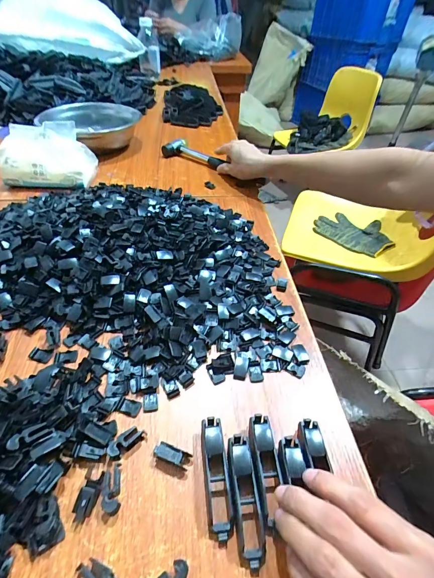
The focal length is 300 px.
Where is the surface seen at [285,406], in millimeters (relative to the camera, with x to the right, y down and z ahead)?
(60, 102, 266)

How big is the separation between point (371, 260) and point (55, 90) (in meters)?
0.892

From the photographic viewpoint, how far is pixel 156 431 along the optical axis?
9.75 inches

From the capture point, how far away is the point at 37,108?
0.738m

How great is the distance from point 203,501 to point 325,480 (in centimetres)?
8.6

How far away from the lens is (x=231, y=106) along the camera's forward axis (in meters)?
1.700

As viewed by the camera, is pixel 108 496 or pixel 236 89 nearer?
pixel 108 496

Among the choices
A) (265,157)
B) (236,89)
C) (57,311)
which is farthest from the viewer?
(236,89)

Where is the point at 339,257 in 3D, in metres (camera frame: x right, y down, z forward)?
(0.294, -0.076, 0.730)

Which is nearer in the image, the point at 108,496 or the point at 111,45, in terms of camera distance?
the point at 108,496

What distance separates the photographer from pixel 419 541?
0.510ft

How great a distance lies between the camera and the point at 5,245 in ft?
1.180

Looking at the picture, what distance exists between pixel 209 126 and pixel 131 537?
809 mm

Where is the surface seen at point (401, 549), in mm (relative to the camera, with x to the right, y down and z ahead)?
(95, 135, 158)

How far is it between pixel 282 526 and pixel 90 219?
366 mm

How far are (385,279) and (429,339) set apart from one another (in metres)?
0.593

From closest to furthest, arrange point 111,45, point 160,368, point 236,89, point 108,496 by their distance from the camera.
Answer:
1. point 108,496
2. point 160,368
3. point 111,45
4. point 236,89

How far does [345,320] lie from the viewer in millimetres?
1074

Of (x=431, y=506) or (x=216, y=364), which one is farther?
(x=431, y=506)

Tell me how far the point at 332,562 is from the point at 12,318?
1.083 ft

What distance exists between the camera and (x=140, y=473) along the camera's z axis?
0.226 m

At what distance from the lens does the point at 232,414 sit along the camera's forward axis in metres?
0.258

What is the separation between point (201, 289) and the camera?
34.7 centimetres
